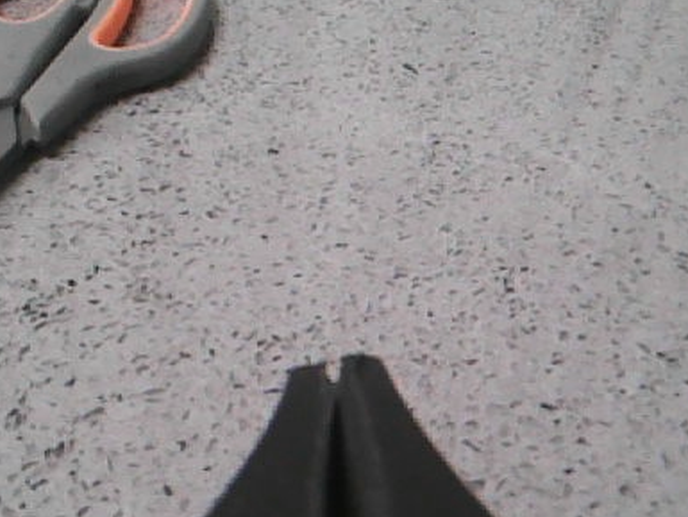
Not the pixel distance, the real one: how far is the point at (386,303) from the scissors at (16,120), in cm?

roughly 10.9 centimeters

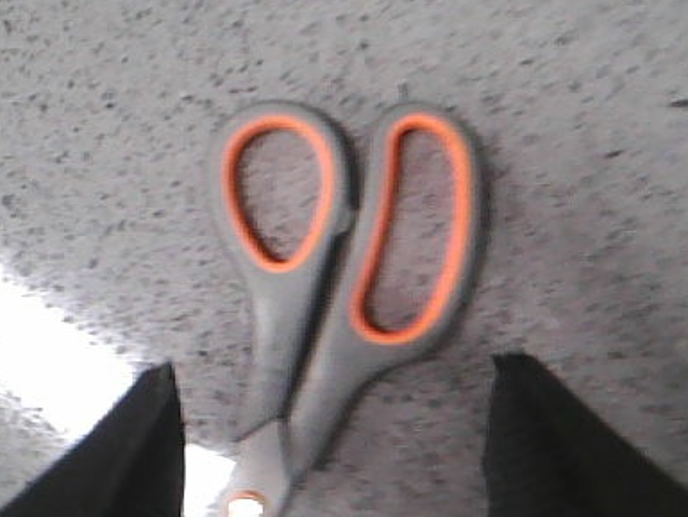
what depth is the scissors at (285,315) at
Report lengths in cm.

roughly 23.3 centimeters

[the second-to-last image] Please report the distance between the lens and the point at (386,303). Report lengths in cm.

roughly 18.9 centimeters

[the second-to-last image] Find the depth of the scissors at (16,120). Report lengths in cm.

roughly 22.3 centimeters

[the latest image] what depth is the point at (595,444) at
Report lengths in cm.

roughly 9.1 centimeters

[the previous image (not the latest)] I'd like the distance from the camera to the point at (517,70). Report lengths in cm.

roughly 26.4 centimeters

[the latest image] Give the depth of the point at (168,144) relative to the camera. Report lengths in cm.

roughly 24.5 centimeters

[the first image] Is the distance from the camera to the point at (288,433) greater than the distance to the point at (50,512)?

no

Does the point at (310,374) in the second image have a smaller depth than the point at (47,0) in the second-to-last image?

yes

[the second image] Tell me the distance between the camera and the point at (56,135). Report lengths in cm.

roughly 24.4 centimeters

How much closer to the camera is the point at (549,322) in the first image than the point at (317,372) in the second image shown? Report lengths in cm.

4.6 centimeters

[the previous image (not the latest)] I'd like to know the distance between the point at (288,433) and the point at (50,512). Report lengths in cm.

roughly 7.5 centimeters

